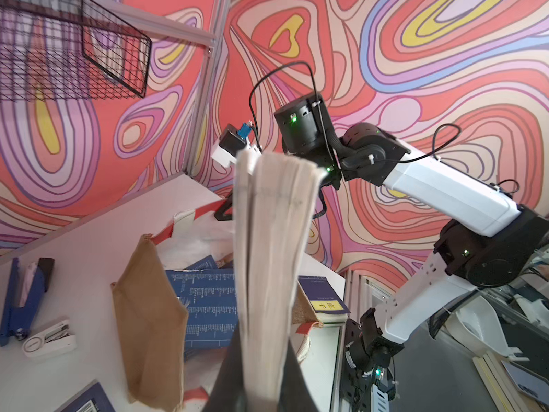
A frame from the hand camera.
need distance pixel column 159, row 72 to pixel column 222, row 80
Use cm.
21.7cm
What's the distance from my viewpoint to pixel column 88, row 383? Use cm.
35.6cm
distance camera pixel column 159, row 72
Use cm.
60.1cm
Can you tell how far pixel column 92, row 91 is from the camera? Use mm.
467mm
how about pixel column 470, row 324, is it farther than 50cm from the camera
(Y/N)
Y
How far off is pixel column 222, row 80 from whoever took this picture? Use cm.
75.8cm
